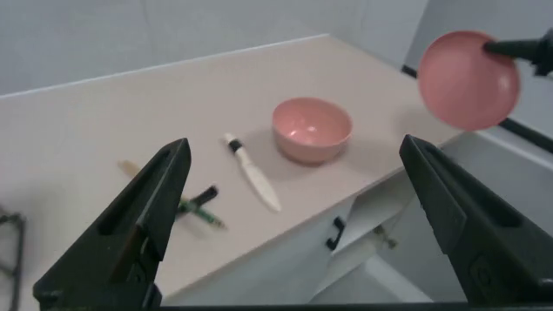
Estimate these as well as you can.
sensor-to-bowl near <312, 128> distance ... 22.3 inches.
sensor-to-point <222, 260> distance ... 14.3 inches.
sensor-to-point <274, 219> distance ... 16.4 inches.
sensor-to-point <271, 199> distance ... 17.2 inches.
sensor-to-point <267, 126> distance ... 23.1 inches.
